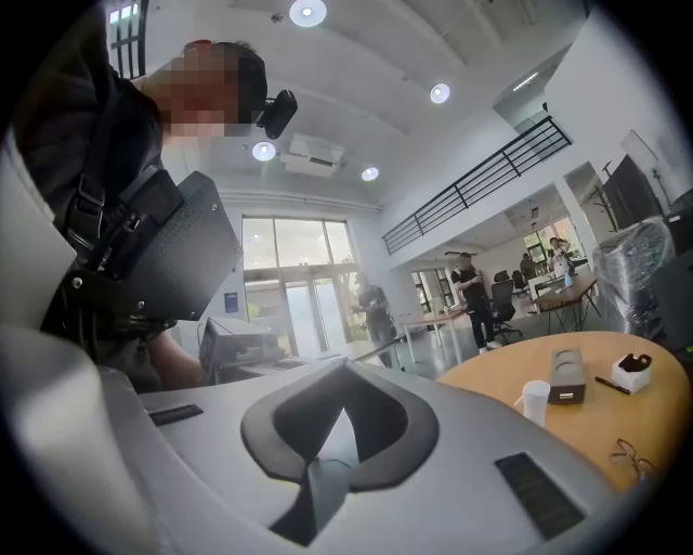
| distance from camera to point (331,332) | 493 centimetres |
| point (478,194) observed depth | 341 centimetres |
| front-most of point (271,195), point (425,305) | Point (271,195) |
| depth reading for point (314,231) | 567 centimetres |
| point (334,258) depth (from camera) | 573 centimetres |
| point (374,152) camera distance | 447 centimetres |
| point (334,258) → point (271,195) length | 291 centimetres |
